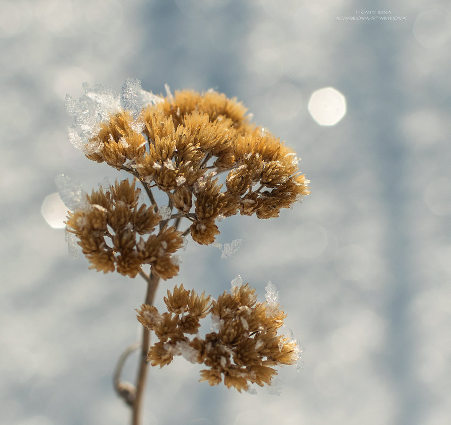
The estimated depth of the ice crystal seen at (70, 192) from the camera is 7.0 centimeters.
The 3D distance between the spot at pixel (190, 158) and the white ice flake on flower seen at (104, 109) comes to 1.6 centimeters.
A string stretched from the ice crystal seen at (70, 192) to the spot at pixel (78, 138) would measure 0.9 centimeters.
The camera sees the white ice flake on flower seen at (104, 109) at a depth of 7.7 centimeters.
